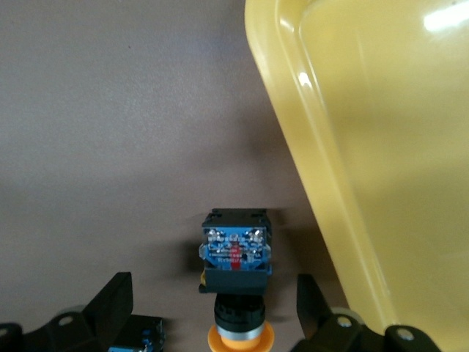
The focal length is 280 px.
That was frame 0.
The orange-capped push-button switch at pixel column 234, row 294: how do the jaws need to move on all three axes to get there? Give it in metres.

0.010 m right, 0.003 m down and 0.010 m back in the hand's frame.

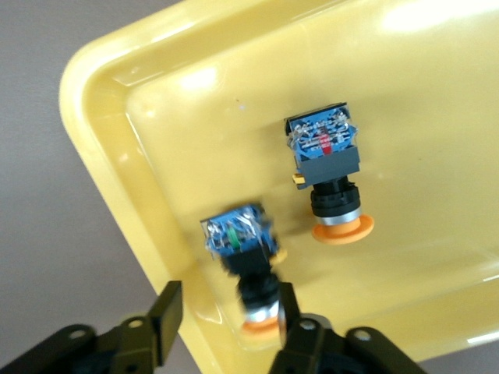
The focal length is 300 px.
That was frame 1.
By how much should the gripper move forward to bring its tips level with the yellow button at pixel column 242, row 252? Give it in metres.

Roughly 0.024 m.

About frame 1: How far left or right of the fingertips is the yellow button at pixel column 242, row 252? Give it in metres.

0.006 m right, roughly.

